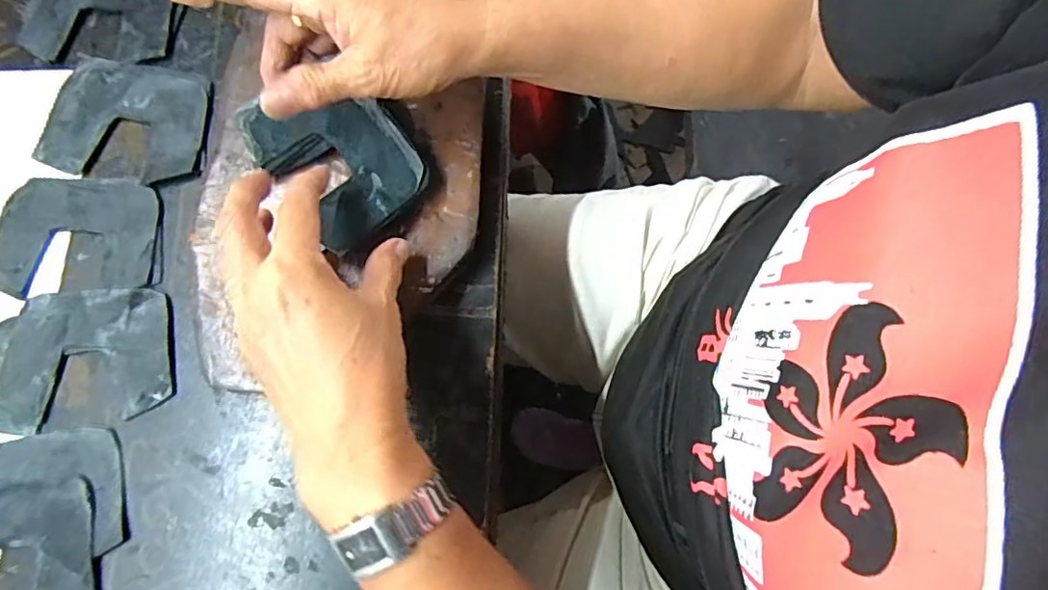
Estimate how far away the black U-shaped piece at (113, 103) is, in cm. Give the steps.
Opposite edges: (49, 113), (205, 133)
Real size ≈ 10.6 cm
Size in pixels = √((205 - 49)² + (133 - 113)²) = 157 px
Focal length ≈ 560 px
Depth = focal length × real size / size in pixels = 560 × 10.6 / 157 = 37.8 cm
